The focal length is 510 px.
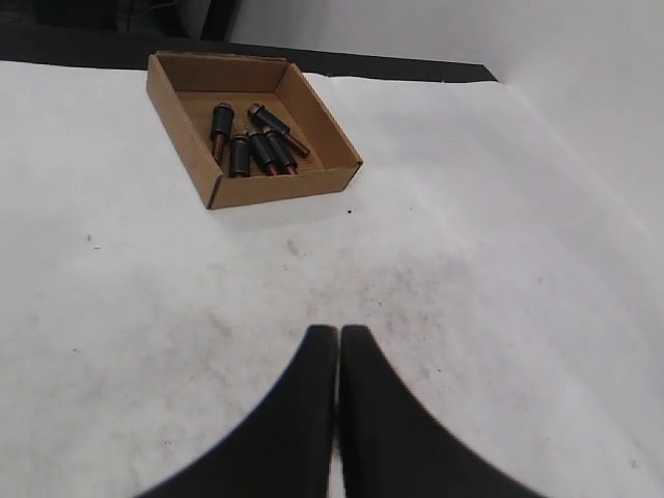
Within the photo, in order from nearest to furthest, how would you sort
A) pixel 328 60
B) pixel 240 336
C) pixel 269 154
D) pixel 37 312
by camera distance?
pixel 37 312 < pixel 240 336 < pixel 269 154 < pixel 328 60

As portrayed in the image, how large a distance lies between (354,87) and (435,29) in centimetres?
38.4

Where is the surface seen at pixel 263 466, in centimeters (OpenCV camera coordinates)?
(-0.9, 3.0, 6.4)

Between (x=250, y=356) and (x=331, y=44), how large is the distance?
1.002 meters

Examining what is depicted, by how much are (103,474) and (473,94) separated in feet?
2.316

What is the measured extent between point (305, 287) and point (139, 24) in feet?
5.139

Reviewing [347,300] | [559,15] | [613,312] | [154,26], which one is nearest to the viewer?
[347,300]

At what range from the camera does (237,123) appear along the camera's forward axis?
1.653 ft

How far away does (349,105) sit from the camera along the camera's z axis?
0.623 metres

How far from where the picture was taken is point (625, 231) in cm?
69.4

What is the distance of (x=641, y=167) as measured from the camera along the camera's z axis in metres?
0.715

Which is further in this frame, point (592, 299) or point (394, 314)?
point (592, 299)

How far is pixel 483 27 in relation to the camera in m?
0.873

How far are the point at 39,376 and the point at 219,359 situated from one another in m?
0.102

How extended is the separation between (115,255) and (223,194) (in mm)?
94

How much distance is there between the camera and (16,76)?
0.435m

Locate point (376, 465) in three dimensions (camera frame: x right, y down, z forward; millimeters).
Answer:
(5, 30, 65)

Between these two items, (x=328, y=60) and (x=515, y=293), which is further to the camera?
(x=328, y=60)

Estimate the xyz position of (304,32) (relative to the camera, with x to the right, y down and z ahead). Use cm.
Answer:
(-7.1, -48.6, 128.8)

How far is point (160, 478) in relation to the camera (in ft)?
0.925

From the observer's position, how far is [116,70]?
49.1cm

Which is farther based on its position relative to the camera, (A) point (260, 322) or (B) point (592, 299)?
(B) point (592, 299)

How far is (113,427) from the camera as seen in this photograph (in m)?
0.289
